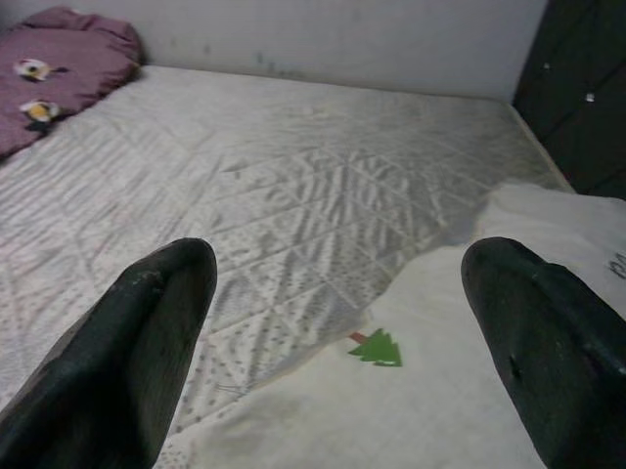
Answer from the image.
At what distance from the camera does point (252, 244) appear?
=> Around 66.4 centimetres.
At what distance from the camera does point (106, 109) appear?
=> Around 105.8 centimetres.
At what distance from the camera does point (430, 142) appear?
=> Around 100.9 centimetres.
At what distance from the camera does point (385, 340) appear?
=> Around 36.6 centimetres.
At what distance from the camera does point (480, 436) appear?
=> Around 29.2 centimetres.
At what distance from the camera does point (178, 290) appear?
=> Around 7.8 centimetres.
